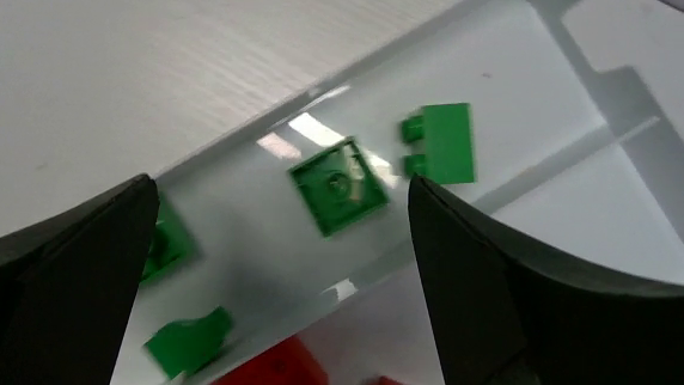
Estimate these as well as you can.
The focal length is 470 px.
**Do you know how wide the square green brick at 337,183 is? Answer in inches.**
1.2 in

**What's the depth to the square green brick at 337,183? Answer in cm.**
19.6 cm

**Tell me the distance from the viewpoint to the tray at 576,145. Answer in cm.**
21.4 cm

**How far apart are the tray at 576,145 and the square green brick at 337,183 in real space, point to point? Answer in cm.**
11.4 cm

